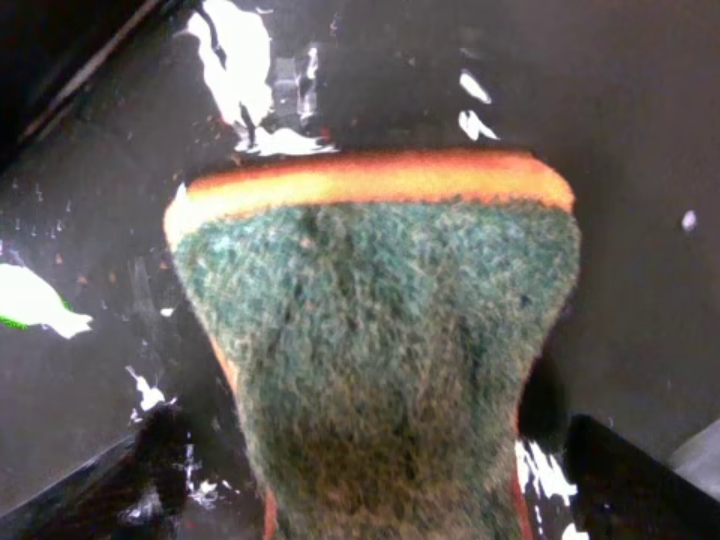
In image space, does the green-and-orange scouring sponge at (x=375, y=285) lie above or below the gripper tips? above
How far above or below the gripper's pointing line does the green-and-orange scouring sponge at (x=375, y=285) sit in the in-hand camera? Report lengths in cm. 3.8 up
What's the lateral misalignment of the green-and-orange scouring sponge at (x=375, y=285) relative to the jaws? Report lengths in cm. 0.1 right
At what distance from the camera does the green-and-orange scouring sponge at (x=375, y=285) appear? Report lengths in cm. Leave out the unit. 7.4
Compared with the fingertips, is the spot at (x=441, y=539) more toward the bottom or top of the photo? bottom
